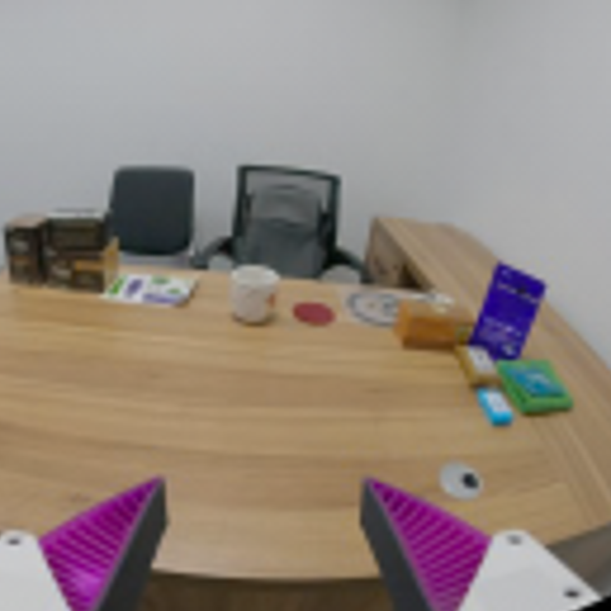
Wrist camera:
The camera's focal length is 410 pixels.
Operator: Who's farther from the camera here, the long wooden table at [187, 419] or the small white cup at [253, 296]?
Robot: the small white cup
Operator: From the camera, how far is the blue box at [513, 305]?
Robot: 79.7 cm
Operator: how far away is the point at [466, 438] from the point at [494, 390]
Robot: 17.2 cm
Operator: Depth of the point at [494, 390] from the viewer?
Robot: 72.5 cm
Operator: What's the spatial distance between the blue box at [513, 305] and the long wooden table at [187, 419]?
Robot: 67.5 cm
